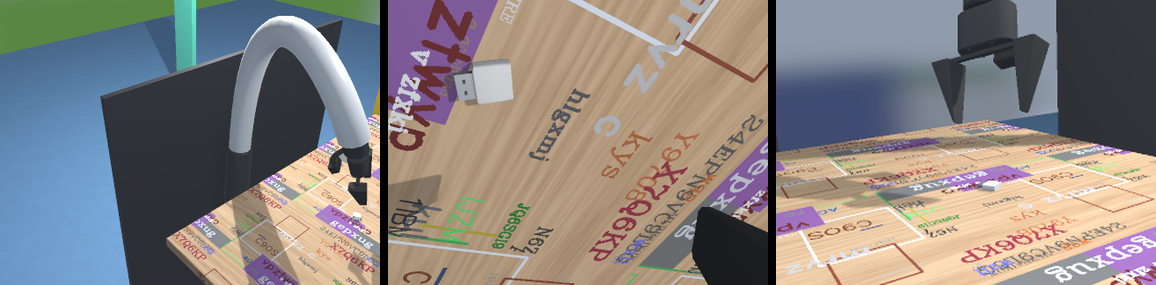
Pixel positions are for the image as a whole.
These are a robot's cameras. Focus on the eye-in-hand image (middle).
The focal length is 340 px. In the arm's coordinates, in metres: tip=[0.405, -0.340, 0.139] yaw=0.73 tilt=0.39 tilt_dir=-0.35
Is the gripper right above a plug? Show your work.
Plug: at (485, 82)
Where the gripper would land: (499, 89)
Gap right in the picture ≈ -0.005 m
Gap up in the picture ≈ 0.005 m
Picture right, in the arm's axes = (cos(yaw), sin(yaw)) = (cos(0.73), sin(0.73)) = (0.745, 0.667)
Picture up, in the arm's axes = (-sin(yaw), cos(yaw)) = (-0.667, 0.745)
Move = gap right × picture right + gap up × picture up = -0.005 × (0.745, 0.667) + 0.005 × (-0.667, 0.745) = (-0.007, 0.000) m
Target = tip + move = (0.405, -0.340) + (-0.007, 0.000) = (0.398, -0.340) m
Distance to move = √((-0.007)² + 0.000²) = 0.007 m
Lined up (within 0.02 m)? 0.007 < 0.02, so yes
